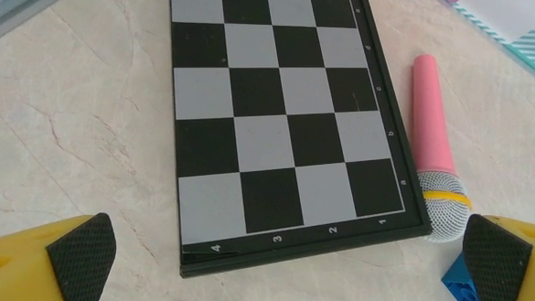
If this photo were flipped upside down, would the small blue cube at (461, 292) appear above the pink microphone at (430, 124)? yes
In image coordinates where y increases downward, which object has the smaller y value: the small blue cube at (461, 292) or the pink microphone at (430, 124)? the pink microphone
Suppose a half-photo thumbnail must exclude the small blue cube at (461, 292). Which half, right or left, should it show? left
Which vertical edge of the picture, right or left, is furthest from the small blue cube at (461, 292)? left
